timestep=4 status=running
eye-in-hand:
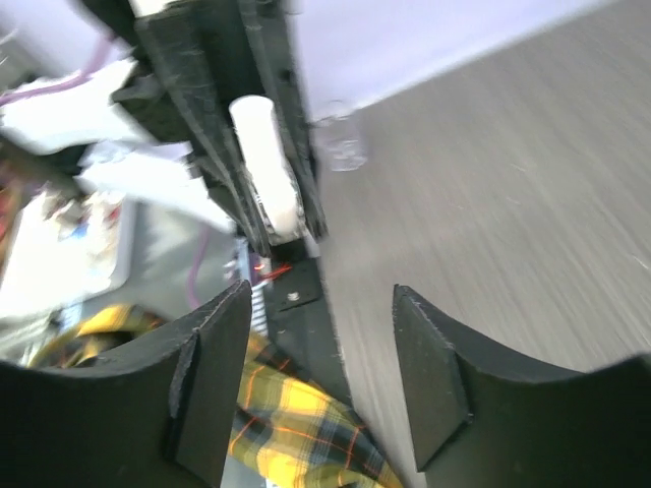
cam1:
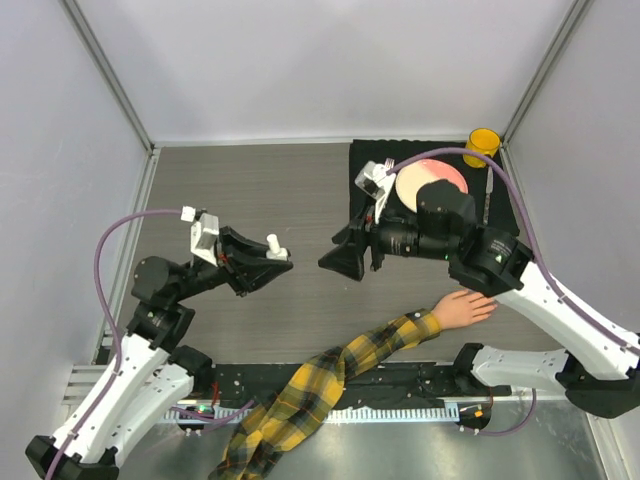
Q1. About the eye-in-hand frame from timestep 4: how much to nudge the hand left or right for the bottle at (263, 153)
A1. Left by 2.4 cm.

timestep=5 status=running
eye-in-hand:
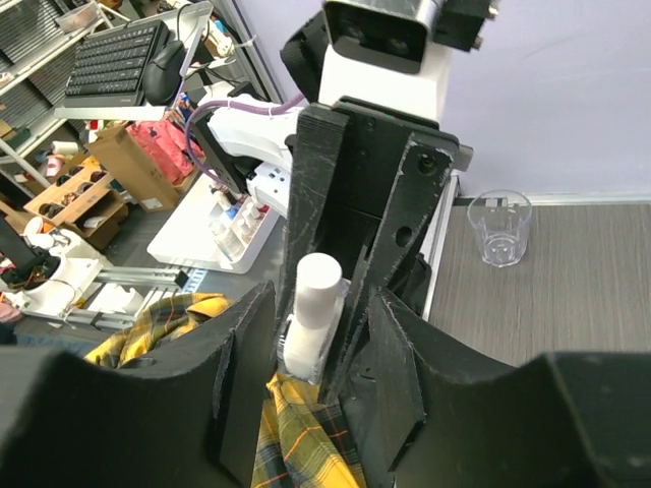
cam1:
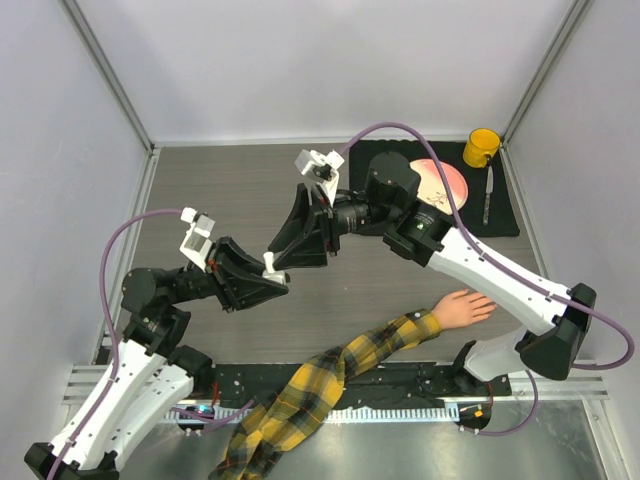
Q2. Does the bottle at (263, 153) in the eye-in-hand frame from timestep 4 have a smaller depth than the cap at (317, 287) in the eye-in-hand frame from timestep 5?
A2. No.

